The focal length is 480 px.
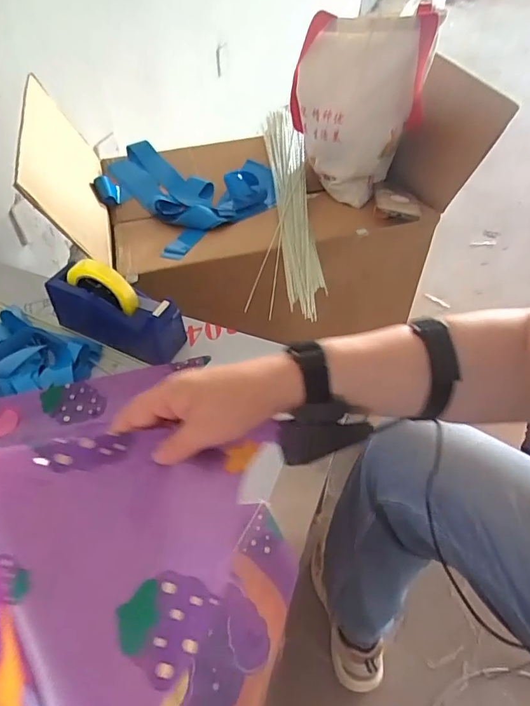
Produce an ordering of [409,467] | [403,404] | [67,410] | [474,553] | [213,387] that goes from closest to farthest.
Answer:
1. [213,387]
2. [403,404]
3. [474,553]
4. [409,467]
5. [67,410]

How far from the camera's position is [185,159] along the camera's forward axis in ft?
3.447

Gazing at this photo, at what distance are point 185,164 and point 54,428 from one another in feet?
2.231

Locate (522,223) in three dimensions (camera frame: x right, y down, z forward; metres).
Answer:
(0.868, -0.438, 1.618)

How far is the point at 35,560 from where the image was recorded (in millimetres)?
353

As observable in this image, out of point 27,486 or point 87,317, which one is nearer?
point 27,486

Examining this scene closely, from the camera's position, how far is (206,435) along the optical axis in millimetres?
365

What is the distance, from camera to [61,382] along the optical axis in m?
0.668

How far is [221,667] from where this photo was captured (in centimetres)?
47.5

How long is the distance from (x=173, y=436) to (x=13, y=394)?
38.7cm

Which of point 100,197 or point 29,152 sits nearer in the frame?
point 29,152

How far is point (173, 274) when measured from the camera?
2.623 ft

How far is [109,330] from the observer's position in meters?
0.718

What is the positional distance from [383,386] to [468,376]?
0.269 ft

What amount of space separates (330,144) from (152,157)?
0.364 meters

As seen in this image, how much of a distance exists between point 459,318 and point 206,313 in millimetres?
532

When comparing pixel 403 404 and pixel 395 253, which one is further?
pixel 395 253

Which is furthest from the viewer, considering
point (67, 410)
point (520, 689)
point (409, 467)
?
point (520, 689)

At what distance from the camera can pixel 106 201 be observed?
0.902 meters

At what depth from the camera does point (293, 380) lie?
1.219ft

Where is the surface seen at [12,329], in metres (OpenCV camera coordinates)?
(-0.384, -0.036, 0.726)

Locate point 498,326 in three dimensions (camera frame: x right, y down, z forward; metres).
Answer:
(0.192, -0.022, 0.397)

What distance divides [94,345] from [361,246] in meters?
0.478
